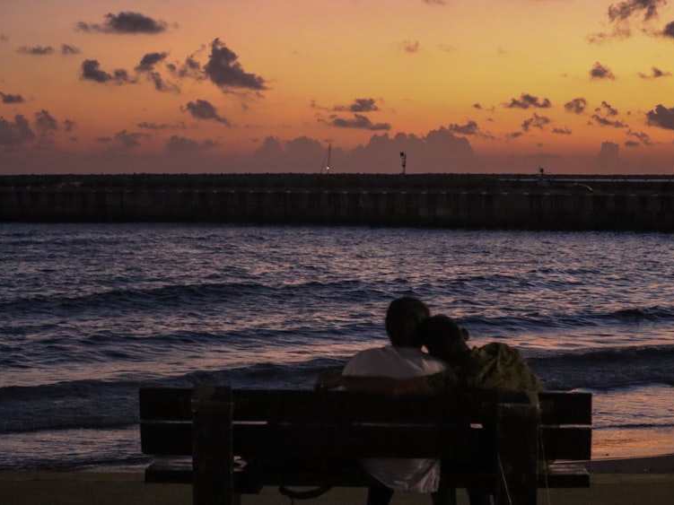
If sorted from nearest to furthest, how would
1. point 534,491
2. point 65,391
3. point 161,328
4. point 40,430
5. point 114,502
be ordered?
1. point 534,491
2. point 114,502
3. point 40,430
4. point 65,391
5. point 161,328

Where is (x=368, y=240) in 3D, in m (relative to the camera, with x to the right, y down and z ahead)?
(1.70, -0.63, 60.20)

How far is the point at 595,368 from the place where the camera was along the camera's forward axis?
1618 centimetres

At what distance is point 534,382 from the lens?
4.80m

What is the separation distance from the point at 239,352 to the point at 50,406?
608 centimetres

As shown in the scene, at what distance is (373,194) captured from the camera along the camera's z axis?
73028 millimetres

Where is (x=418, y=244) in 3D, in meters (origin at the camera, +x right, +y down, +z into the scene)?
(4.23, -0.42, 57.74)

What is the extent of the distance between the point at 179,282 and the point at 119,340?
1538 cm

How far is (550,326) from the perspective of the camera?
75.0ft

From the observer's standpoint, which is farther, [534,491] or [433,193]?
[433,193]

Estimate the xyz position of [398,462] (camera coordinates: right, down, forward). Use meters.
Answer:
(0.25, 0.88, 4.65)

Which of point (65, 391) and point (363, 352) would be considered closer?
point (363, 352)

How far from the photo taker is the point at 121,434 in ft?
35.3

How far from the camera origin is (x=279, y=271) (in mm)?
39331

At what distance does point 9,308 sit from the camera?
1075 inches

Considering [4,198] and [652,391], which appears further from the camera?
[4,198]

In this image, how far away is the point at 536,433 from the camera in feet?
14.3

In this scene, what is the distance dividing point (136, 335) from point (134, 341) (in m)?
0.84

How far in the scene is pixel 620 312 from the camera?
25170mm

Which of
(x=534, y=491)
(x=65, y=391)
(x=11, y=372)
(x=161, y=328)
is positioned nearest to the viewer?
(x=534, y=491)

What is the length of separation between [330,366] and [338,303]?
41.9 feet

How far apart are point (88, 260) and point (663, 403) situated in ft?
117

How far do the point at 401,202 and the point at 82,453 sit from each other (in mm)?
62695
